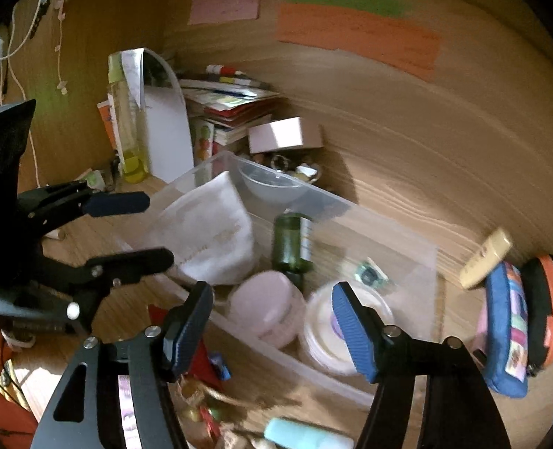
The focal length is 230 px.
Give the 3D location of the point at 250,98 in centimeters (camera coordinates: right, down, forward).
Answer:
(-2.8, -14.5, 23.1)

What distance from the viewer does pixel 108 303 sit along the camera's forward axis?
0.18 m

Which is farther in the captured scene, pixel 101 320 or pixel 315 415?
pixel 101 320

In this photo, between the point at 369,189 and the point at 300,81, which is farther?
the point at 369,189

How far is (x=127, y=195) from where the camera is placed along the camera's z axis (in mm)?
153

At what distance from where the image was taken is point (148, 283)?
20.8 cm

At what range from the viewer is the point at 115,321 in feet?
0.56

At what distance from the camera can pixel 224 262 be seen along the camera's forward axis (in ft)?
0.62

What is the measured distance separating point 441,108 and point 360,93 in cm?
10.3

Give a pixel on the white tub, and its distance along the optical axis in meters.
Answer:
(328, 335), 0.130 meters

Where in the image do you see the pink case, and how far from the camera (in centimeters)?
[265, 309], 14.6 centimeters

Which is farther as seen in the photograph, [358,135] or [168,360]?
[358,135]

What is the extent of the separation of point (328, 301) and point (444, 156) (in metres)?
0.23

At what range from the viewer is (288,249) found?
0.20 metres

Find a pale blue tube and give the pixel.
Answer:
[307, 441]

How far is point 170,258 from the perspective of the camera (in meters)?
0.13

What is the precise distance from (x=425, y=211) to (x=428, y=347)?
262 mm

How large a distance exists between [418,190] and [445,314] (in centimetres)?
16.6

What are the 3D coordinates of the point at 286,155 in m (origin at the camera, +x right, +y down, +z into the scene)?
(0.012, -0.087, 0.278)

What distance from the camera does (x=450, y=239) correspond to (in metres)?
0.26
